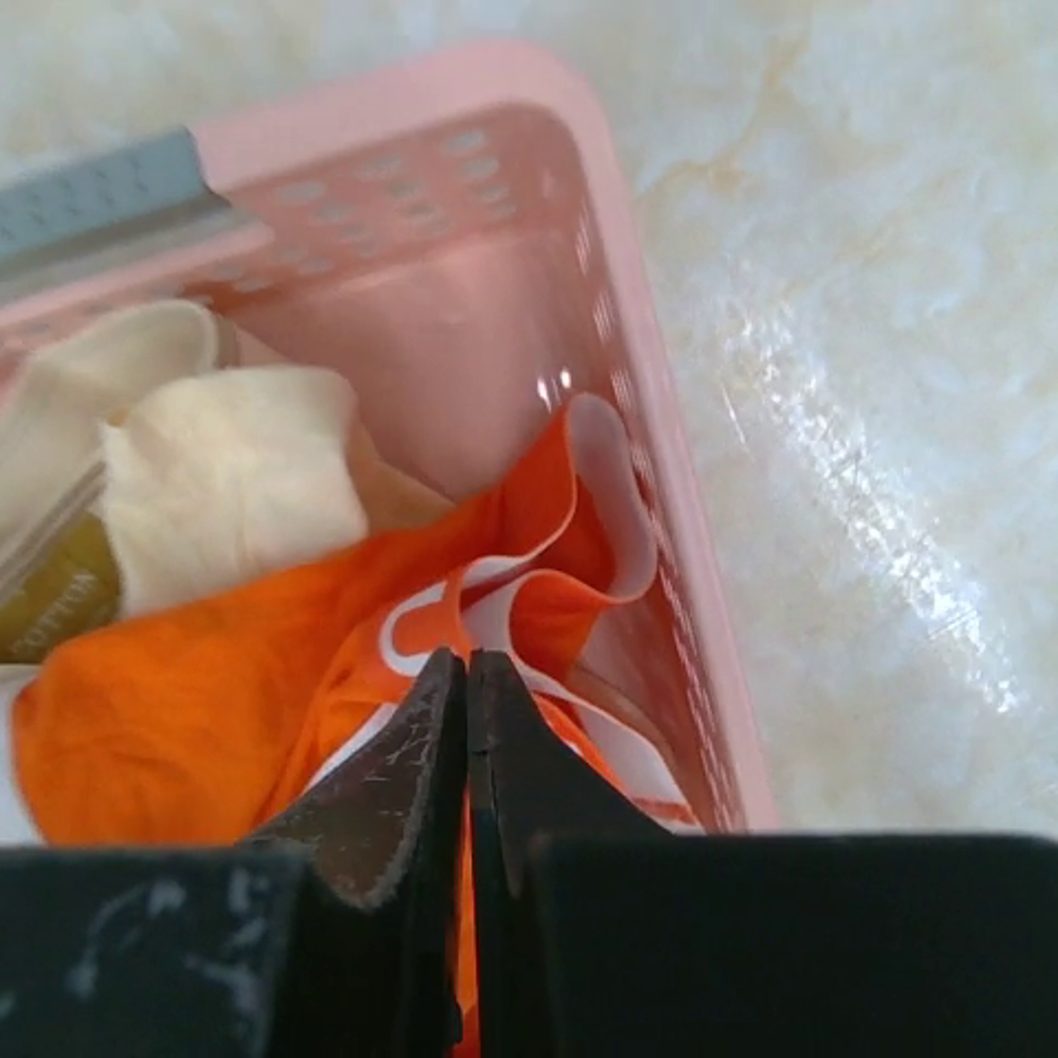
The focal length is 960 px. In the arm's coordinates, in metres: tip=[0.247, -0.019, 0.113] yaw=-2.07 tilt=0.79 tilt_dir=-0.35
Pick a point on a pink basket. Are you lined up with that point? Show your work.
Pink basket: pixel (384, 214)
Where the gripper would land, going straight down: (501, 628)
Error right in the image ~ -0.027 m
Error up in the image ~ 0.081 m
Image right, in the arm's axes = (cos(yaw), sin(yaw)) = (cos(-2.07), sin(-2.07)) = (-0.479, -0.878)
Image up, in the arm's axes = (-sin(yaw), cos(yaw)) = (0.878, -0.479)
Move = error right * image right + error up * image up = -0.027 * (-0.479, -0.878) + 0.081 * (0.878, -0.479) = (0.084, -0.015) m
Target = tip + move = (0.247, -0.019) + (0.084, -0.015) = (0.331, -0.034) m
Length of the move = sqrt(0.084**2 + (-0.015)**2) = 0.085 m
Lined up (within 0.02 m)? 0.085 >= 0.02, so no
